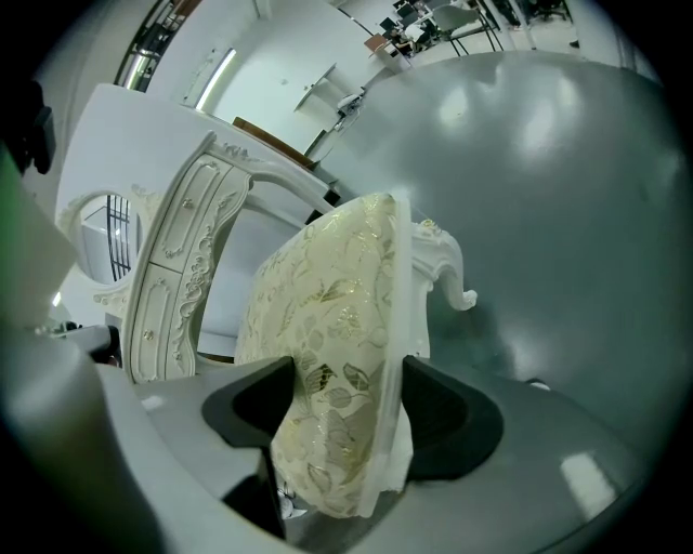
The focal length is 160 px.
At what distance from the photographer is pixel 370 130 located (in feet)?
3.806

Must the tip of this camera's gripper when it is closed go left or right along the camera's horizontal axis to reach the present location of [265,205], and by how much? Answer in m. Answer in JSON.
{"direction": "left", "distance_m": 0.446}

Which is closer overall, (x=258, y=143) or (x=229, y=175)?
(x=229, y=175)

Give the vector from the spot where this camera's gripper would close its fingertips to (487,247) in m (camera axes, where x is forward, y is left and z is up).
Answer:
(0.243, -0.384, 0.132)

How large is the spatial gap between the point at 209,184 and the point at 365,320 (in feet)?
2.062

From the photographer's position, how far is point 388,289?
3.50 inches

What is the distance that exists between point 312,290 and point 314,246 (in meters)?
0.034

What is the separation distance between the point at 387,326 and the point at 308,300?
5.5 centimetres

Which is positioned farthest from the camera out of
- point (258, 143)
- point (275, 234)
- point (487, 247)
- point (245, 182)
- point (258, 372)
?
point (275, 234)

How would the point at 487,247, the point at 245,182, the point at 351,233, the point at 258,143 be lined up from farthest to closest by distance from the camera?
1. the point at 258,143
2. the point at 245,182
3. the point at 487,247
4. the point at 351,233

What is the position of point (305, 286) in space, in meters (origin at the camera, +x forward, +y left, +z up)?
(0.114, 0.028, -0.007)

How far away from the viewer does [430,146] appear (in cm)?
59.8

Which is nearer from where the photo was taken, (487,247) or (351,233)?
(351,233)

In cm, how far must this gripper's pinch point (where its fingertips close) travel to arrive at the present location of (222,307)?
200.2

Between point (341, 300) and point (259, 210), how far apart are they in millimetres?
966

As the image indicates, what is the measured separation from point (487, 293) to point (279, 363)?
455mm

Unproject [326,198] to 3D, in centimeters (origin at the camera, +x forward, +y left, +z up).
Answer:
(111.3, 13.8, 56.8)

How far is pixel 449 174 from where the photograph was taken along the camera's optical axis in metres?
0.492

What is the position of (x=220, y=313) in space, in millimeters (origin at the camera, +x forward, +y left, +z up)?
(1585, 1434, -418)

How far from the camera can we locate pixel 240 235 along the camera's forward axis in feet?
3.631

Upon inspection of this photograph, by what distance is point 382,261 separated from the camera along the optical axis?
9.4cm

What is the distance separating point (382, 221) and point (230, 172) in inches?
24.78

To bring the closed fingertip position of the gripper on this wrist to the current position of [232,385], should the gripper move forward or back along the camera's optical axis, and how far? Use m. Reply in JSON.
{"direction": "back", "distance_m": 0.058}

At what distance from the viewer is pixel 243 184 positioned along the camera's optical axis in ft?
1.524

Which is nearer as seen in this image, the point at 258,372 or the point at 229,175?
the point at 258,372

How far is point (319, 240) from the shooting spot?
0.119 meters

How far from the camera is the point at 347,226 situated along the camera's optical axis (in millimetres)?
109
